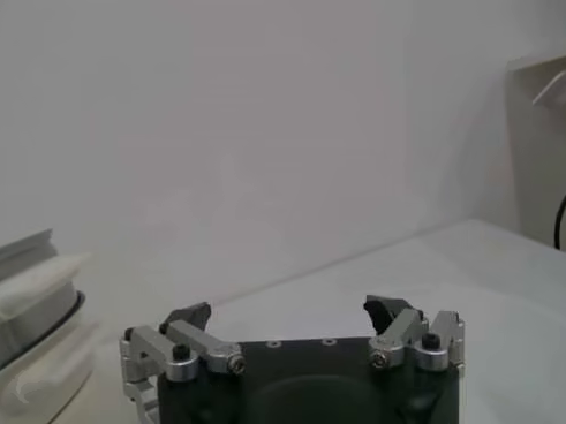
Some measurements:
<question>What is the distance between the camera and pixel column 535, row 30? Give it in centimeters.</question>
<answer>56.2 centimeters.</answer>
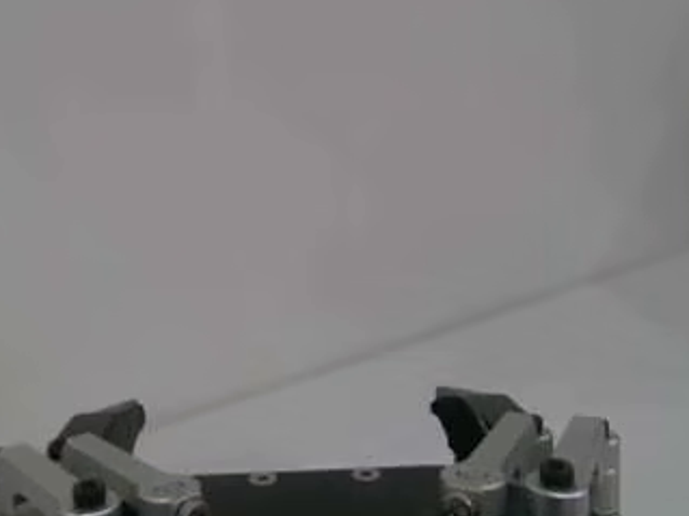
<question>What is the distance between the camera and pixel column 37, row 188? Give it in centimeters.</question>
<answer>57.3 centimeters.</answer>
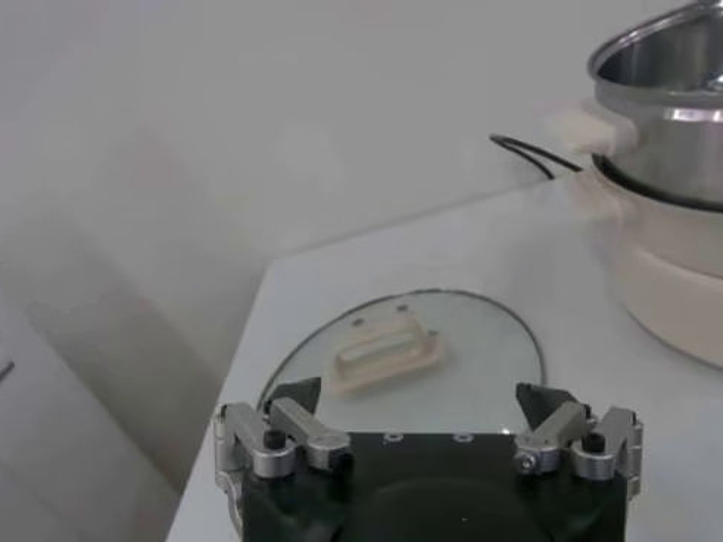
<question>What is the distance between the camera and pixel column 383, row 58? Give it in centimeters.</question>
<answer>62.2 centimeters.</answer>
